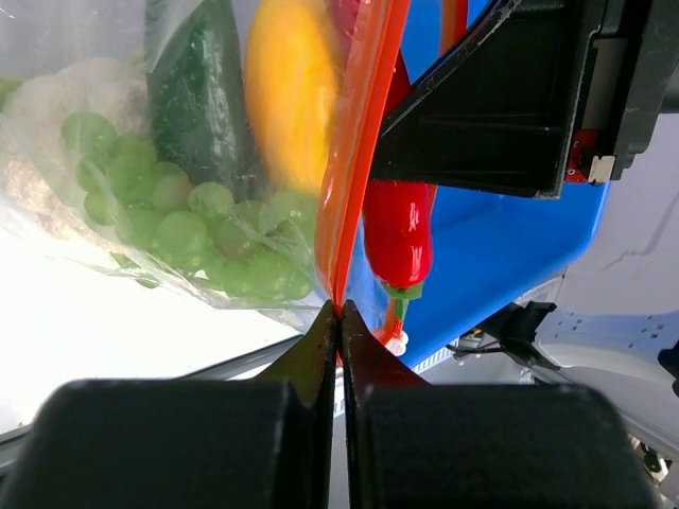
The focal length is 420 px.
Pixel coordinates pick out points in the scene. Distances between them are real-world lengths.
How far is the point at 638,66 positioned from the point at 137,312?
337mm

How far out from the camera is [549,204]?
52.6cm

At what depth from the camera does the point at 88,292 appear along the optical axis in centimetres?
29.6

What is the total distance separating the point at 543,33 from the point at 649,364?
0.391 m

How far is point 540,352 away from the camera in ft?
1.724

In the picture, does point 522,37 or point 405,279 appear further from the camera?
point 405,279

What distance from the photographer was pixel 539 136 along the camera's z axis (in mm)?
141

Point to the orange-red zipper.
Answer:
(355,139)

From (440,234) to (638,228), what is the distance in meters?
0.457

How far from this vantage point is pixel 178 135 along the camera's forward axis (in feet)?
0.703

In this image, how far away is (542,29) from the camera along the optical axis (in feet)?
0.421

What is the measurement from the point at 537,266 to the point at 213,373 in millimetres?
369

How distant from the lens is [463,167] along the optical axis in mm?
152

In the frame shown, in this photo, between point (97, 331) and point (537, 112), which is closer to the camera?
point (537, 112)

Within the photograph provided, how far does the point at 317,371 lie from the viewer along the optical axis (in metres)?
0.084

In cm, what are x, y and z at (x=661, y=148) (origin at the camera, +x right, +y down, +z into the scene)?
(53.5, -17.5, 67.8)

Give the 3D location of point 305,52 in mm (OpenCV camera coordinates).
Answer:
(-13, -76, 155)

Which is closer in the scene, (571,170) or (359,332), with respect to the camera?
(359,332)
